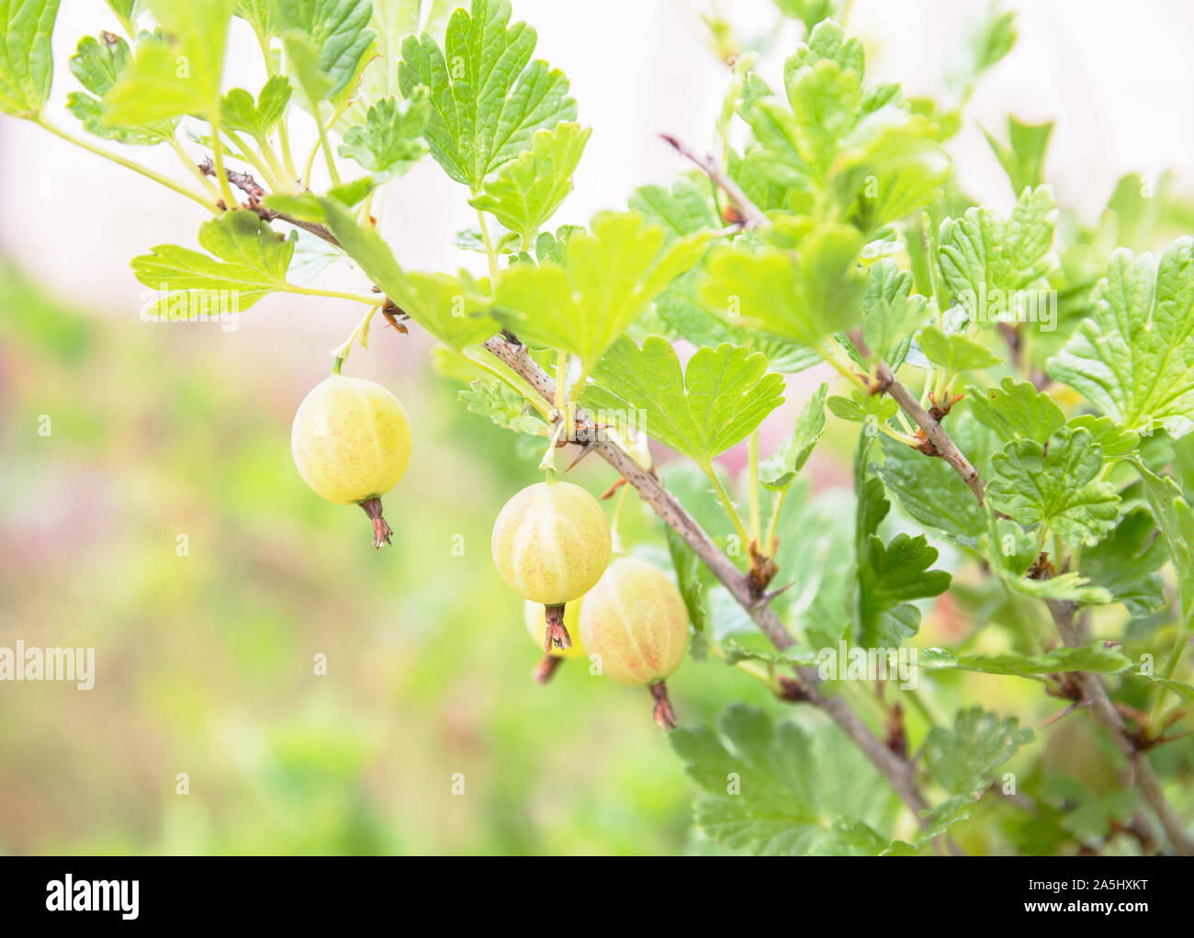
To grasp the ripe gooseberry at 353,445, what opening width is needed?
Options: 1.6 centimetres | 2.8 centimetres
1.6 centimetres
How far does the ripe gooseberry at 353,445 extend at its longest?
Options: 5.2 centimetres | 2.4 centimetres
2.4 centimetres
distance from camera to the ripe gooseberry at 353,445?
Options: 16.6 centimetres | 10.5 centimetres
16.6 centimetres
